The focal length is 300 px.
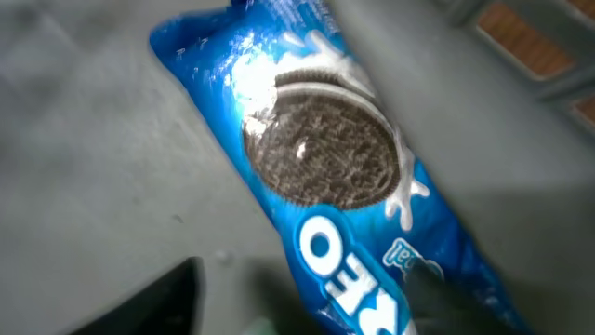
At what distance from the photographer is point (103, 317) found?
61mm

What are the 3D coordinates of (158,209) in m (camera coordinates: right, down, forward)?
(-0.056, 0.016, 0.118)

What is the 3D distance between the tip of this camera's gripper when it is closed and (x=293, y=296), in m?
0.021

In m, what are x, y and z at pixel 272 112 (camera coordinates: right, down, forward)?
(-0.008, -0.016, 0.085)

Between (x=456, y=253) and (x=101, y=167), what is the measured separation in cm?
13.3

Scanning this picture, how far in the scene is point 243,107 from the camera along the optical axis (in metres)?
0.087

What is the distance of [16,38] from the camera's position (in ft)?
0.413

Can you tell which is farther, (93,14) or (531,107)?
(93,14)

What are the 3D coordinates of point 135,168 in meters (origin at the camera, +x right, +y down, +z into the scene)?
(-0.066, 0.000, 0.120)

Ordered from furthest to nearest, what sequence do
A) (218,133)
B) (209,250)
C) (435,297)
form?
(209,250) > (218,133) > (435,297)

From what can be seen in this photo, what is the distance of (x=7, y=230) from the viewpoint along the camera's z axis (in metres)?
0.125

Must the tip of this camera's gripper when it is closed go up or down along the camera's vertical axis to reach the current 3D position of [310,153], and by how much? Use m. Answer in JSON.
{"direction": "up", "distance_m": 0.038}

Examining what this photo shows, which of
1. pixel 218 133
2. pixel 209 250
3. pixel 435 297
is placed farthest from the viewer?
pixel 209 250

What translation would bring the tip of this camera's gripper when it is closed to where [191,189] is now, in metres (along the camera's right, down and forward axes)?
(-0.041, -0.025, 0.021)

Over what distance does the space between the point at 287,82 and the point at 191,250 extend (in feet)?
0.246

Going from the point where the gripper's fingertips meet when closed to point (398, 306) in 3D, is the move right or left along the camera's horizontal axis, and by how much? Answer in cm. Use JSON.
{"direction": "right", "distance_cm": 2.8}

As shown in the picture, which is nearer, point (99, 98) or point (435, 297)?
point (435, 297)

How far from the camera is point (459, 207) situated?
0.105m

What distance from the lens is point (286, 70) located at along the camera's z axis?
0.085 metres

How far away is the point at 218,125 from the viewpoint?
0.091m

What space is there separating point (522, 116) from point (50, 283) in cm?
18.8

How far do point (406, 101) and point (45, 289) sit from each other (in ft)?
0.527

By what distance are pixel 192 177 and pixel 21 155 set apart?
3.02 inches

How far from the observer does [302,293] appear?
0.288 feet

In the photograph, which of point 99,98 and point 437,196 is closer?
point 437,196

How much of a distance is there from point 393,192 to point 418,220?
1.1 cm

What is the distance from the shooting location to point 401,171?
8.4 cm
